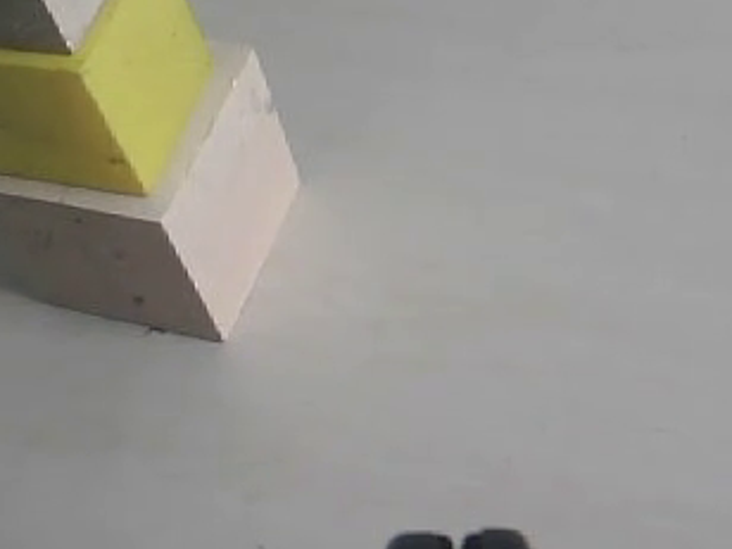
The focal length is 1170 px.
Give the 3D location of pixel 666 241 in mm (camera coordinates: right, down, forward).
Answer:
(116, -13, 447)

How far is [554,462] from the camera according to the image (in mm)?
404

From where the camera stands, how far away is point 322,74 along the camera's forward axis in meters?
0.529

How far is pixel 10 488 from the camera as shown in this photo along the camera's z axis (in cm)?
43.6

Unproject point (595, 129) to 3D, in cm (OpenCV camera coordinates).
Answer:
(9.6, -6.1, 48.4)

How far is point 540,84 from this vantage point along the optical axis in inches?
19.84

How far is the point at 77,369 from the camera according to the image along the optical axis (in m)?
0.461

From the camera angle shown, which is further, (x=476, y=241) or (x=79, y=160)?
(x=476, y=241)

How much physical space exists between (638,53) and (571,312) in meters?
0.136

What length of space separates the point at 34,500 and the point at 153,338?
74 millimetres

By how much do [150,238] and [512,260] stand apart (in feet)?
0.460

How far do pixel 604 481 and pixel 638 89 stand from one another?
0.594 ft

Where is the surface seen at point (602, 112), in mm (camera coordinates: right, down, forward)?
(100, -68, 489)

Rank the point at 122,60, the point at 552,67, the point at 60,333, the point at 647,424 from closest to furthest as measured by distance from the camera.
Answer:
the point at 122,60 < the point at 647,424 < the point at 60,333 < the point at 552,67

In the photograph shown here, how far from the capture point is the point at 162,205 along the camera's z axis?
1.291ft

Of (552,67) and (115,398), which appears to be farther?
(552,67)

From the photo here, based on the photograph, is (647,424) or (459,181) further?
(459,181)

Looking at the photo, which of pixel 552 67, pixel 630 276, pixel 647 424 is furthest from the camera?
pixel 552 67

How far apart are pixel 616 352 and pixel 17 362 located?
23.1cm

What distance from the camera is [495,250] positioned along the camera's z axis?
1.504ft

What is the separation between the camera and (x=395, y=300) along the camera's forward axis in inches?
17.86

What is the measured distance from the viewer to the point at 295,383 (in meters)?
0.440

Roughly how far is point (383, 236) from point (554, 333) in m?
0.083
